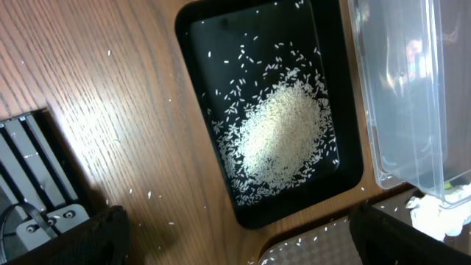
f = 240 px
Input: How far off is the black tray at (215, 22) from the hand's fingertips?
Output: I'd put it at 0.246 meters.
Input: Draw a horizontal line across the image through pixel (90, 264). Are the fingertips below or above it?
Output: The fingertips appear above pixel (90, 264) in the image.
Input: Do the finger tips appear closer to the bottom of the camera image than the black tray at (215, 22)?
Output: Yes.
